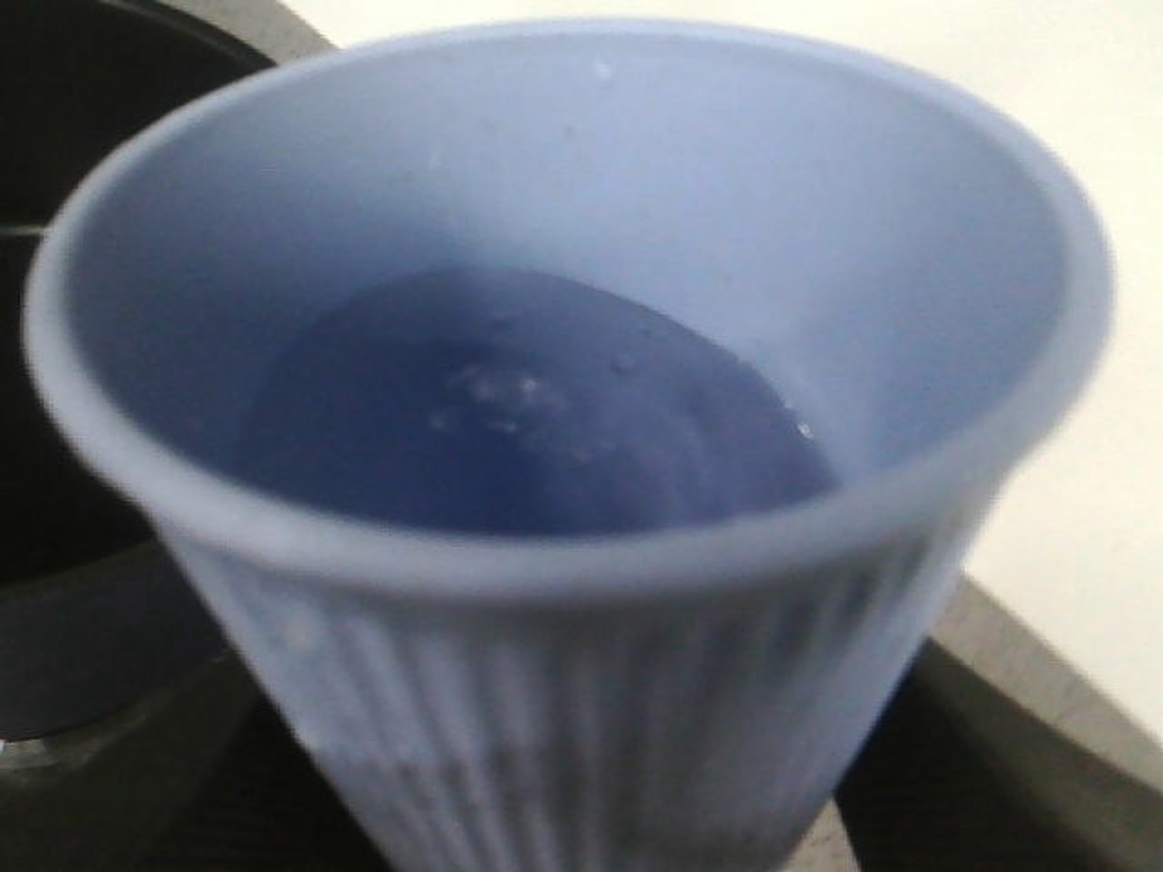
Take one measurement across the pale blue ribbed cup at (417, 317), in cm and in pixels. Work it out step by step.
Actual span ~ 7.9 cm
Edge pixels: (132, 142), (926, 631)
Span in pixels = sqrt((926 - 132)**2 + (631 - 142)**2) = 933 px
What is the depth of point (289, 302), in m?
0.095
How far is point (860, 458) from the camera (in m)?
0.099
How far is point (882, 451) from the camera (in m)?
0.094
